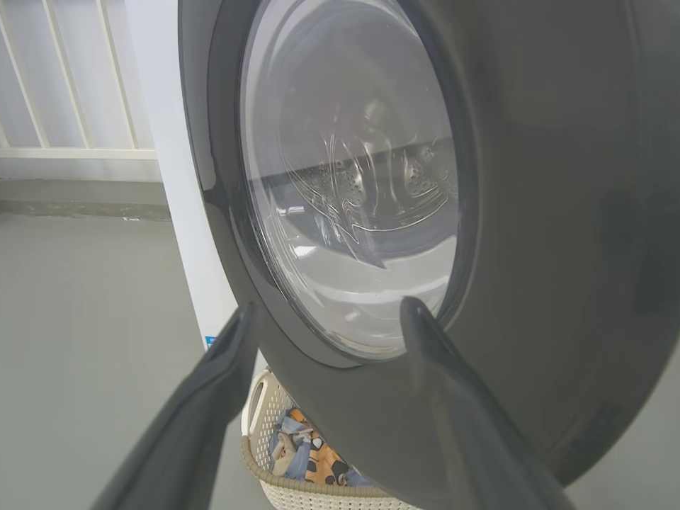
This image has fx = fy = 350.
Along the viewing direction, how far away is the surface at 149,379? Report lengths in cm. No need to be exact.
68 centimetres

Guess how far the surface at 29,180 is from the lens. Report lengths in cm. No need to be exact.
133 centimetres

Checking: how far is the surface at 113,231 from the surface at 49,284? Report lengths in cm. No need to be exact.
32 centimetres

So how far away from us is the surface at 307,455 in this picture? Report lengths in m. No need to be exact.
0.50 metres

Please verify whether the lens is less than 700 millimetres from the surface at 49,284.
no

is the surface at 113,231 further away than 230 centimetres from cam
no

